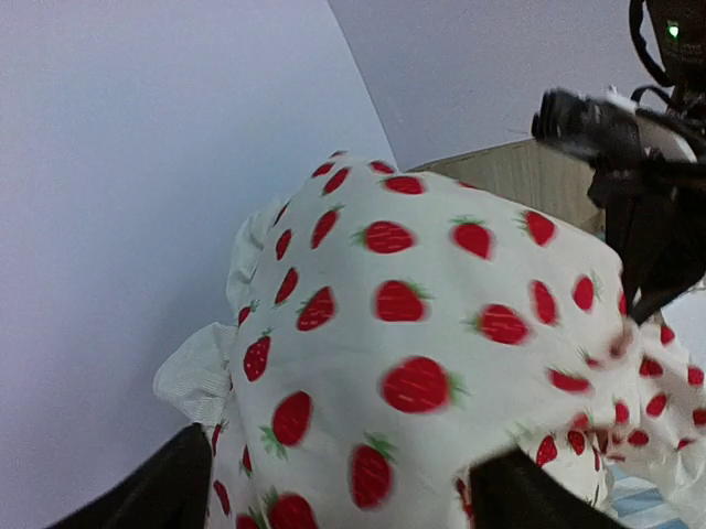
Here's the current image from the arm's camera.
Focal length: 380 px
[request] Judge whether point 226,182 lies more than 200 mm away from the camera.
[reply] yes
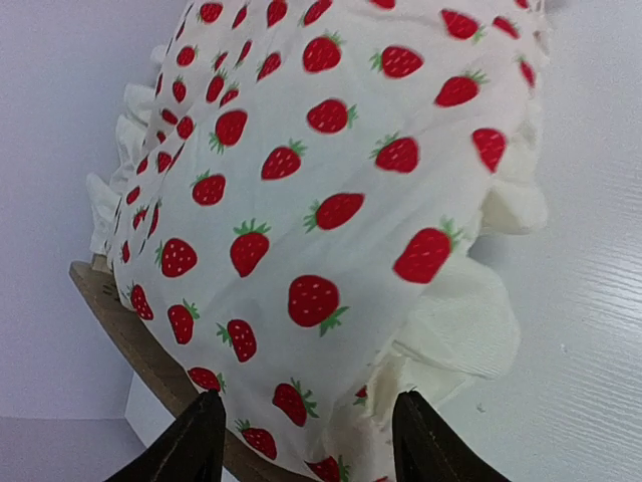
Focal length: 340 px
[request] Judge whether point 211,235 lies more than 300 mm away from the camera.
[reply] no
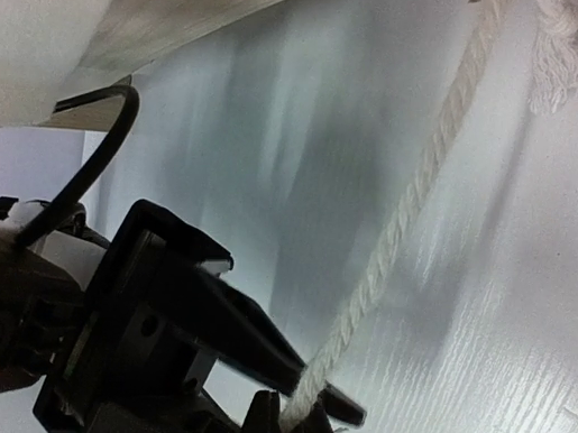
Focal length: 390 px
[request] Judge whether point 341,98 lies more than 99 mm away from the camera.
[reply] yes
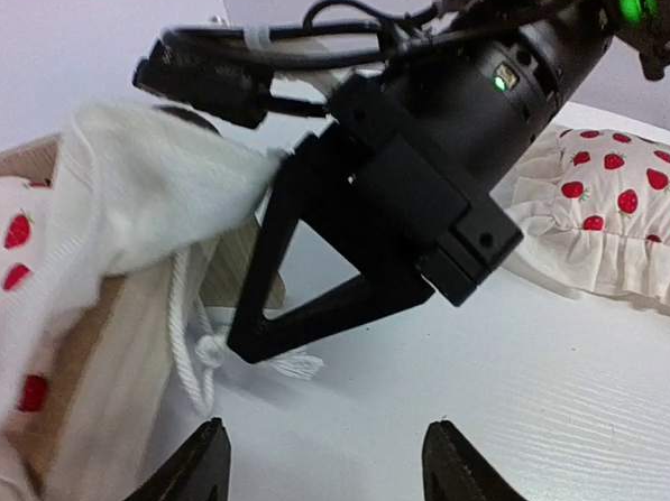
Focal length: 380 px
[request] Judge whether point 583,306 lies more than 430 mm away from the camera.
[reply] no
